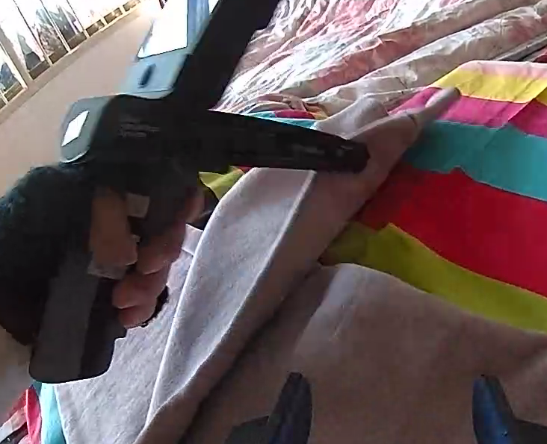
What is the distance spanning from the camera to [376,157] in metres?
0.32

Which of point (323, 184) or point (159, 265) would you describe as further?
point (323, 184)

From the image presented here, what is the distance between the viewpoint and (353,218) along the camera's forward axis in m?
0.33

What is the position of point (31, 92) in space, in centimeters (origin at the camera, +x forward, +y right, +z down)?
(198.8, -122.5, -64.7)

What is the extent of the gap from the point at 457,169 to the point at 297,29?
4.519 feet

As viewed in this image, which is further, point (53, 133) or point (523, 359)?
point (53, 133)

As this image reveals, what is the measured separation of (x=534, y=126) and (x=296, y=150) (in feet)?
0.70

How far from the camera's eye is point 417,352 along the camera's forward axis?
0.19m

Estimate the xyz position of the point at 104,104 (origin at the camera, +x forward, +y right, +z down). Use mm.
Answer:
(176, -71, -48)

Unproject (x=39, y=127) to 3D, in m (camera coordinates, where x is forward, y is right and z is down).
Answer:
(2.006, -1.162, -0.469)

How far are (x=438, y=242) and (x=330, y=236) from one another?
67mm

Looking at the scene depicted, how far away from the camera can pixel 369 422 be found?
0.18 metres

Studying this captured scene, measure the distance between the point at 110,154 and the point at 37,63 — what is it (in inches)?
92.71

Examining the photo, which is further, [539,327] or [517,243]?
[517,243]

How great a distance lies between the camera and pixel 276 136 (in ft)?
0.68

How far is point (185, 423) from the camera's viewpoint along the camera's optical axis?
0.715 feet

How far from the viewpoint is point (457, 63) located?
83.1cm

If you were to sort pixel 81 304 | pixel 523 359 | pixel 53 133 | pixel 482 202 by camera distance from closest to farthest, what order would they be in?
1. pixel 523 359
2. pixel 81 304
3. pixel 482 202
4. pixel 53 133

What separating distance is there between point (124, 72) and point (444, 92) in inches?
82.77

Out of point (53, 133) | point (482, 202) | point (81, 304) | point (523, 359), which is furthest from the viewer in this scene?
point (53, 133)

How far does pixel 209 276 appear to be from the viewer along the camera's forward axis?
31.3 cm

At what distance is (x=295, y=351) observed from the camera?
224mm

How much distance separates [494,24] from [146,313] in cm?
96.1
